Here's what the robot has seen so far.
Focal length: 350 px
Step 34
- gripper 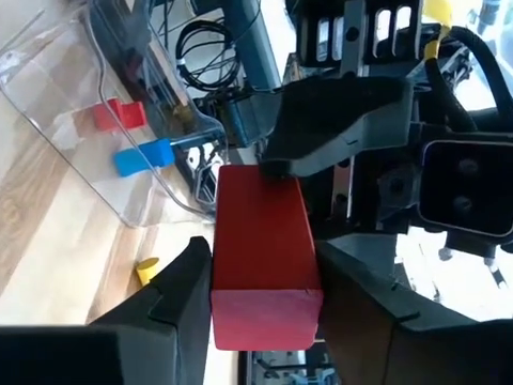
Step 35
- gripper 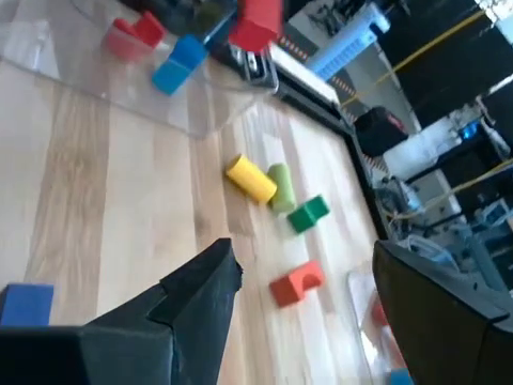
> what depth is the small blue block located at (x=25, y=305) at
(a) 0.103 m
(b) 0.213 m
b
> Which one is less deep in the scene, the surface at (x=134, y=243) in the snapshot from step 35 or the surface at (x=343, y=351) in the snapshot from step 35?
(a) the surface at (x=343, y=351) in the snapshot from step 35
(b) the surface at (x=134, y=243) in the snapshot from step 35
b
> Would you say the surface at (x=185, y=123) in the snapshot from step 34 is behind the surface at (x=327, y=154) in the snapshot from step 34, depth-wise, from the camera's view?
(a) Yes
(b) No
a
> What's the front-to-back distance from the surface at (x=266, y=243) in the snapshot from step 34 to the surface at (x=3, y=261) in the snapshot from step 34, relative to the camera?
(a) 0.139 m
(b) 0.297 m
a
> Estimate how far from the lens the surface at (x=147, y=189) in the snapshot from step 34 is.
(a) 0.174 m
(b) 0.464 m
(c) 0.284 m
b
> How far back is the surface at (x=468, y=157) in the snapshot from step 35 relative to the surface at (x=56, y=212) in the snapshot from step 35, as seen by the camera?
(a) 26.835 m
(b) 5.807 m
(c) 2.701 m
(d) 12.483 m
c
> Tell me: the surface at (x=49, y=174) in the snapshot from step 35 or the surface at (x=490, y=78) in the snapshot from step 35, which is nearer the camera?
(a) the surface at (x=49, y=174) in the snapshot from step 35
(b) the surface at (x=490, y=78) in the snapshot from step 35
a
